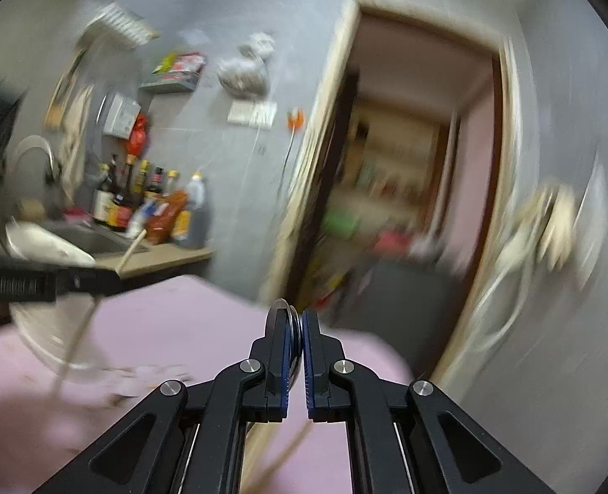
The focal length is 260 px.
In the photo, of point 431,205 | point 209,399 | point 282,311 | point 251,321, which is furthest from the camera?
point 431,205

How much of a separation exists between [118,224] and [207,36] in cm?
89.7

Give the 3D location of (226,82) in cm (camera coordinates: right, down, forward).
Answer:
(-25.8, -56.4, 71.5)

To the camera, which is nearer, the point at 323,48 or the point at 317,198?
the point at 323,48

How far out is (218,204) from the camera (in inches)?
33.13

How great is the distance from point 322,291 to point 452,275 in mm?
1006

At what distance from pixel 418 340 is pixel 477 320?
49.6cm

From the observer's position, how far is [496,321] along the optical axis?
68.3 centimetres

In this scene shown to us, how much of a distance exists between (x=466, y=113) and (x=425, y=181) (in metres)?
0.695

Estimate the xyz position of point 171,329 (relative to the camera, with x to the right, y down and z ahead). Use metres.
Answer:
(-0.198, 0.123, 0.333)

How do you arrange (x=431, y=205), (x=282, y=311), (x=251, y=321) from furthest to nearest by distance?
(x=431, y=205) > (x=251, y=321) > (x=282, y=311)

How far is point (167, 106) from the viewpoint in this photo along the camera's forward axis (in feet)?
2.799

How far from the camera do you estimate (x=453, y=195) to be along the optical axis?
159.8cm

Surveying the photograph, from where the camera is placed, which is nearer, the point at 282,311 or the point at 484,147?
the point at 282,311

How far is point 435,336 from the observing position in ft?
3.648

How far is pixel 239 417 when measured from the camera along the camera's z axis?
0.059m

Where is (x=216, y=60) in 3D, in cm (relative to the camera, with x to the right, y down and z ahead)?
(-34.9, -76.8, 79.9)

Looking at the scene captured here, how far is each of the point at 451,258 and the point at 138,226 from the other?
1.628m

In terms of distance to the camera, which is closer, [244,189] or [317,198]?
[244,189]

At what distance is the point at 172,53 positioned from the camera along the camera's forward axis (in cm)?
74.4

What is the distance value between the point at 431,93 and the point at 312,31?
5.059 ft

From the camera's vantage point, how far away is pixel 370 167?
200.5 centimetres

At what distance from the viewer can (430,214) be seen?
72.07 inches
